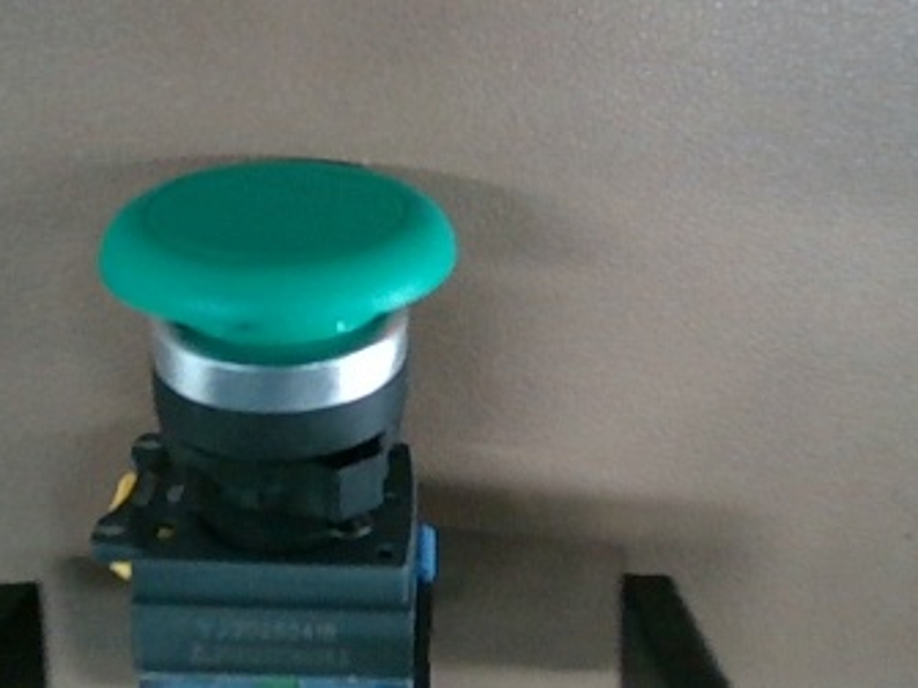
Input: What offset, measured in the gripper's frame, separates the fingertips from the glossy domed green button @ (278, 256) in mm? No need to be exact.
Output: 3 millimetres to the left, 62 millimetres up, 48 millimetres back.
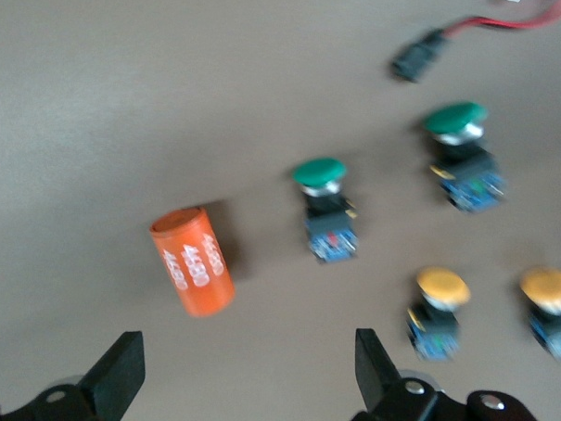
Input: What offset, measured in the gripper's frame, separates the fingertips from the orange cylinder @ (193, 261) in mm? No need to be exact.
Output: 52 millimetres to the left, 8 millimetres up, 111 millimetres forward.
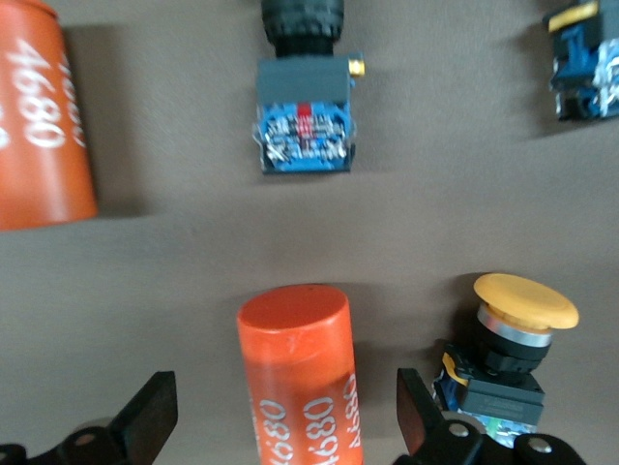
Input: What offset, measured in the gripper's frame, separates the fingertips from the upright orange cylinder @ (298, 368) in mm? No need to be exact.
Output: 5 millimetres to the right, 16 millimetres up, 24 millimetres back.
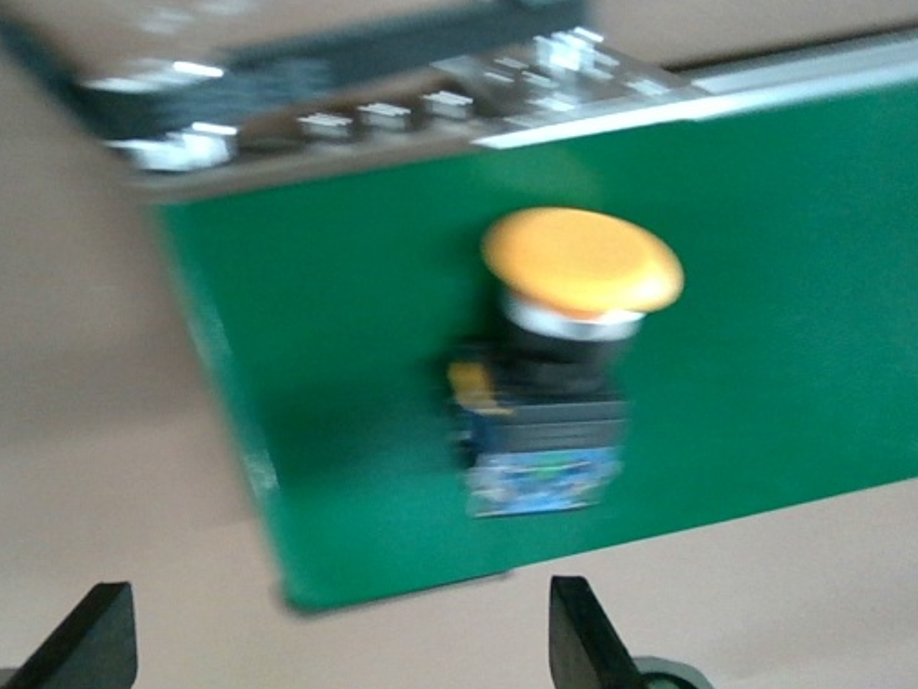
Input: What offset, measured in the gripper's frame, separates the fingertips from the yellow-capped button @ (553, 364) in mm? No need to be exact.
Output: 52 millimetres to the right, 52 millimetres up, 22 millimetres forward.
